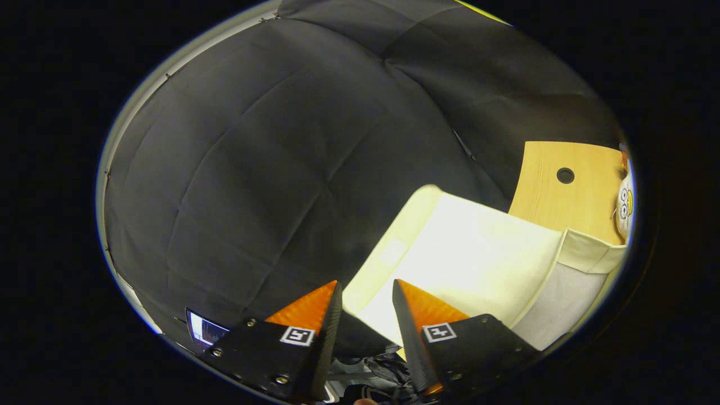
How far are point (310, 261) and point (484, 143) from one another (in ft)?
2.89

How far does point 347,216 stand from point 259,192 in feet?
1.00

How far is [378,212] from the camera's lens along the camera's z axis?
0.65 meters

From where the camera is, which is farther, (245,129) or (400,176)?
(400,176)

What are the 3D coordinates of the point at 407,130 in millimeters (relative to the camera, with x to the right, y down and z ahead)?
(152, -334, 610)

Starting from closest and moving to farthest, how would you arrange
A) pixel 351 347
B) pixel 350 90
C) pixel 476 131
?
pixel 350 90 → pixel 476 131 → pixel 351 347

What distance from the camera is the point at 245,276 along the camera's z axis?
499 mm

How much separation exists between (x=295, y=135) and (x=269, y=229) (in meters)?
0.35

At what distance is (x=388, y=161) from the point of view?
0.62m

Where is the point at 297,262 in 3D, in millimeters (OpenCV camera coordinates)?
(-234, 206, 579)

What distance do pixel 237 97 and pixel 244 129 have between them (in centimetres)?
16.3

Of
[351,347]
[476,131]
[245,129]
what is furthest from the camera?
[351,347]

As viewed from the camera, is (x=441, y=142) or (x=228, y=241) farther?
(x=441, y=142)

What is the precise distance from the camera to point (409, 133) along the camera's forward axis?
614 mm

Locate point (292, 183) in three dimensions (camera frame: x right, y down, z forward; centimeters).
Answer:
(-23.0, -9.4, 53.7)

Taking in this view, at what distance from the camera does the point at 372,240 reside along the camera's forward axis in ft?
2.18

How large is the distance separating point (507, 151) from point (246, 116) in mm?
973

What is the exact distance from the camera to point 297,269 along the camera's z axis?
0.58 metres

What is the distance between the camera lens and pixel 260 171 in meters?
0.48

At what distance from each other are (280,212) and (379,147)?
0.41m

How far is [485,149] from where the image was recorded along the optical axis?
65.1cm

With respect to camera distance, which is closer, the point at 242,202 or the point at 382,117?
the point at 242,202

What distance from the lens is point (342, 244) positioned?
630 millimetres
